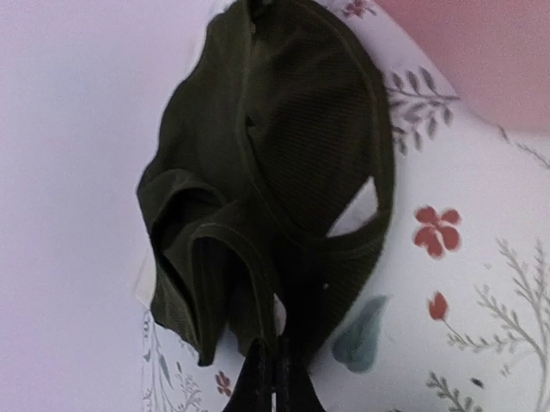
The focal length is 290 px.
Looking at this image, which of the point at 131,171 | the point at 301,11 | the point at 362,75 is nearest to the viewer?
the point at 362,75

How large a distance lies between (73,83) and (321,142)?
219 millimetres

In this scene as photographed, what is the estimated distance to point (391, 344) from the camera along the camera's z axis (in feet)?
0.276

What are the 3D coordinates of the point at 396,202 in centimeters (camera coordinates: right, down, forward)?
(4.2, 0.0, 9.2)

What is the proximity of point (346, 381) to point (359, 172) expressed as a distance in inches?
3.09

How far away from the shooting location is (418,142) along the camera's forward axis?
0.289 feet

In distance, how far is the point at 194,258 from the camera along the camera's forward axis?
11.8cm

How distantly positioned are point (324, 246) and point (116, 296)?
0.222m

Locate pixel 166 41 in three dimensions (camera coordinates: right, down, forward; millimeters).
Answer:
(-102, -155, 242)

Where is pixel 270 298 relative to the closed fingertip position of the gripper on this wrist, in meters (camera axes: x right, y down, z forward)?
(-0.001, -0.018, 0.005)

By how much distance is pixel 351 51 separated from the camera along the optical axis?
0.108 meters

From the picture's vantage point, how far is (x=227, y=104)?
6.81 inches

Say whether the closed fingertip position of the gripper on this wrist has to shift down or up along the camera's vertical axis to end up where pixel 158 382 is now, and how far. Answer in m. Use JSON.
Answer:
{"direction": "down", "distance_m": 0.117}

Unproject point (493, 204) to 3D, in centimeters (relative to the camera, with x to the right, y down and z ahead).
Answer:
(6.3, 0.1, 6.7)

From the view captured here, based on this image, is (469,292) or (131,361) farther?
(131,361)

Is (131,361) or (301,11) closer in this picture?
(301,11)

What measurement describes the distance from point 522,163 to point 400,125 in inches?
1.76

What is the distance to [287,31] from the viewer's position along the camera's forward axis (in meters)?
0.137

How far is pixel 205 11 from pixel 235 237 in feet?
0.890

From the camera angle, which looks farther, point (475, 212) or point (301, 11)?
point (301, 11)

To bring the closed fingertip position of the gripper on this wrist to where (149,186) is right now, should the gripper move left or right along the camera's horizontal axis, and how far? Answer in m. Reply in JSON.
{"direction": "left", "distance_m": 0.088}

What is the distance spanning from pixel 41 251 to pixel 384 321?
10.04 inches

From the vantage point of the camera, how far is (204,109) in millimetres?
194

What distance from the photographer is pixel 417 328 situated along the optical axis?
7.9cm

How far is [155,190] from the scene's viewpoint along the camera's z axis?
18.3 centimetres

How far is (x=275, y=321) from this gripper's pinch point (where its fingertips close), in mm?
10

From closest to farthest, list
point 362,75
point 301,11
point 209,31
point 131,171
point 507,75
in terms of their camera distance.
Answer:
point 507,75
point 362,75
point 301,11
point 209,31
point 131,171
